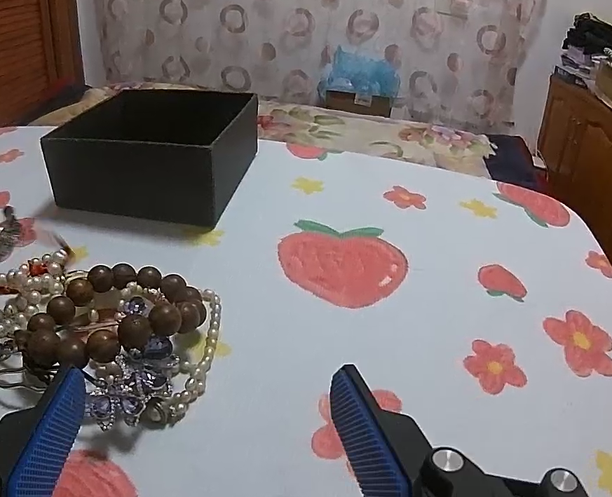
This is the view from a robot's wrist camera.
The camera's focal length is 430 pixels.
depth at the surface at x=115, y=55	207.1 centimetres
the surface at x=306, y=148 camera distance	40.0 centimetres
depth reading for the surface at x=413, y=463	7.7 centimetres
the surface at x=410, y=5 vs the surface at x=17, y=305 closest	The surface at x=17, y=305
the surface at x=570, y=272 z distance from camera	27.8 centimetres
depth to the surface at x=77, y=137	29.4 centimetres
